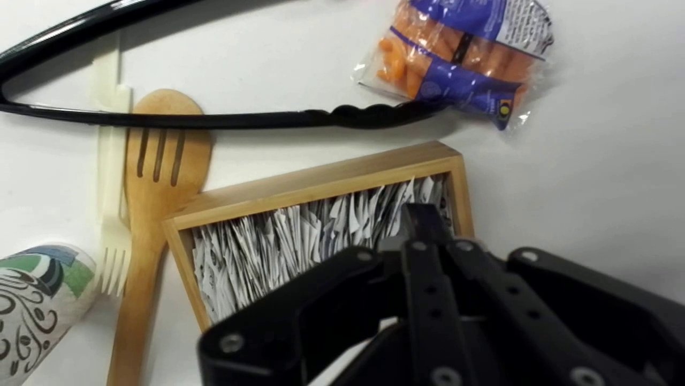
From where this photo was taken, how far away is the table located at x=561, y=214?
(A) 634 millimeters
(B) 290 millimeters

B

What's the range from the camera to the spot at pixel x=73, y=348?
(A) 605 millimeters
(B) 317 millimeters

B

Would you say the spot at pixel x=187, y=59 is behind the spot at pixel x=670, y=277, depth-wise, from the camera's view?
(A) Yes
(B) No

B

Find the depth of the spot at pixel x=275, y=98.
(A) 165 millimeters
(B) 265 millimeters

B

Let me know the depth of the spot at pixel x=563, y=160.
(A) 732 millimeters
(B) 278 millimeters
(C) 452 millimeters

B

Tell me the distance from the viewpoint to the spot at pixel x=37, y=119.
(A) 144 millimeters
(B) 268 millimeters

B

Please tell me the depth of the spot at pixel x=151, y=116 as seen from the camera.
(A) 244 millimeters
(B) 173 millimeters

A

